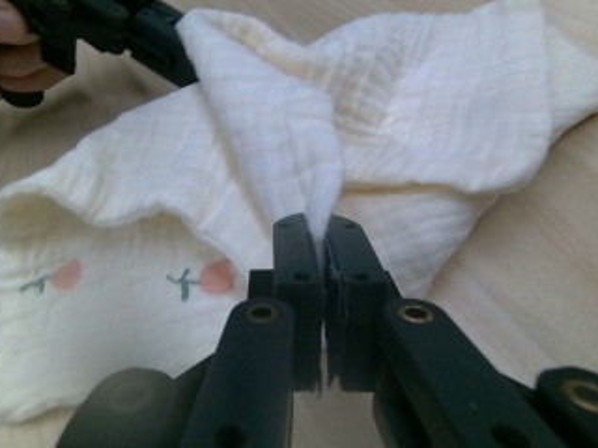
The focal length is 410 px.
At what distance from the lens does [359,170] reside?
14.8 cm

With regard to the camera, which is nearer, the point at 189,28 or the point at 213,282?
the point at 213,282

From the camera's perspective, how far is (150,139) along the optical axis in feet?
0.548

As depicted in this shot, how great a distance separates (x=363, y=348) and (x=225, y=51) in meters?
0.140

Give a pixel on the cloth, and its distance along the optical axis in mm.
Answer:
[423, 103], 170 mm

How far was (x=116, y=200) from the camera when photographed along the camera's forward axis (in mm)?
149

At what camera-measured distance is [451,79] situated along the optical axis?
0.565 ft

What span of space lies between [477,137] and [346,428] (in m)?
0.104

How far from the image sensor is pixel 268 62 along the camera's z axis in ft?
0.564

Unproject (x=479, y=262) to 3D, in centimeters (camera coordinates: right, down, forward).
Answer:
(5.8, 1.2, 13.5)

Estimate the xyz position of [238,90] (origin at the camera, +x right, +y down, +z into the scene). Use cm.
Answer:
(-2.4, -5.4, 16.1)

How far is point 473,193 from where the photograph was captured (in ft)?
0.403

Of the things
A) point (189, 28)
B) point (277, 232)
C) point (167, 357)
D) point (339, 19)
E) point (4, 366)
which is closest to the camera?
point (277, 232)

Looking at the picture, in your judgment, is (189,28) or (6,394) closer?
(6,394)

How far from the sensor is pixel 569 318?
122mm

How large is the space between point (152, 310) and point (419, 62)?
15.1 centimetres

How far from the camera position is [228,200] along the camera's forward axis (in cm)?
14.5

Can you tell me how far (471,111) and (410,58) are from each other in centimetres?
4.2
